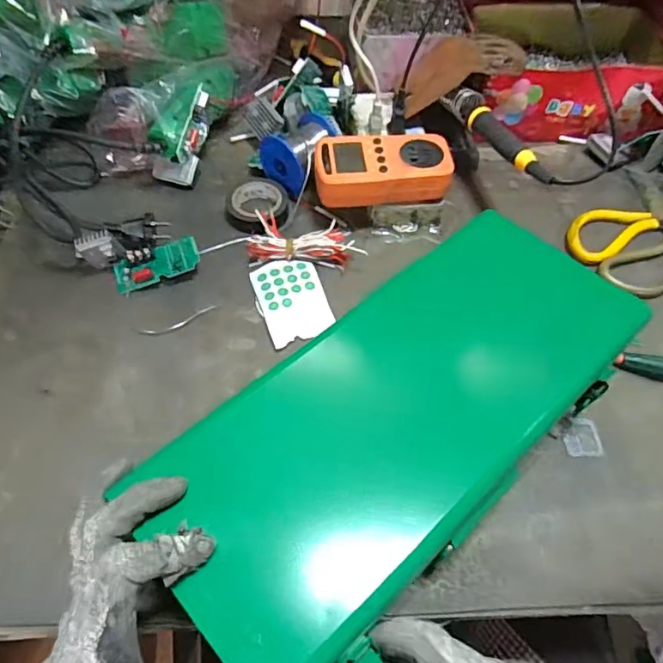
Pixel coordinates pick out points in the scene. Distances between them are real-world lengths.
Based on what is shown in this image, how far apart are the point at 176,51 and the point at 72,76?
109 millimetres

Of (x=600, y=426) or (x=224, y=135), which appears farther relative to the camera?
(x=224, y=135)

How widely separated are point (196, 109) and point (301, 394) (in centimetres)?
34.2

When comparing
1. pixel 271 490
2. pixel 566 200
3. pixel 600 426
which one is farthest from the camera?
pixel 566 200

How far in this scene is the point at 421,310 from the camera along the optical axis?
15.06 inches

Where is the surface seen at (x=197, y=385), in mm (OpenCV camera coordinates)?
(-111, 46, 417)

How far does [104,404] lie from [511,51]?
53.0 centimetres

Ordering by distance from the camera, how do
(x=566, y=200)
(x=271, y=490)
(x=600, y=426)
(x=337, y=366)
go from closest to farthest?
1. (x=271, y=490)
2. (x=337, y=366)
3. (x=600, y=426)
4. (x=566, y=200)

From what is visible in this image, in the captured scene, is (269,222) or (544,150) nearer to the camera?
(269,222)

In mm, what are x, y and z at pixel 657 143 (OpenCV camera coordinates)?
(354, -201, 567)

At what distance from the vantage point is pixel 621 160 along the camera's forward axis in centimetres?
57.6

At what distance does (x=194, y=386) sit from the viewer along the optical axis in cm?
41.5

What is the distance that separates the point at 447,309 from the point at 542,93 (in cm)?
32.4

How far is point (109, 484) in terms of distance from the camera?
0.960ft

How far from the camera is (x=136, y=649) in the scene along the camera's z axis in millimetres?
246

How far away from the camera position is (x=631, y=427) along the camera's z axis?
1.343 feet

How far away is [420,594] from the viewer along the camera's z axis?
0.33m

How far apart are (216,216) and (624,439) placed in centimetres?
42.8

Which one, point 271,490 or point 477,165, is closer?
point 271,490

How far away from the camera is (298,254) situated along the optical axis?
0.49 m

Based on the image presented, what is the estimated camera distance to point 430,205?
0.51m

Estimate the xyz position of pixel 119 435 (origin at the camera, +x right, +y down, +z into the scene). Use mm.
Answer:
(-163, 82, 385)

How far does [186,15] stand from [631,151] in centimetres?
49.8
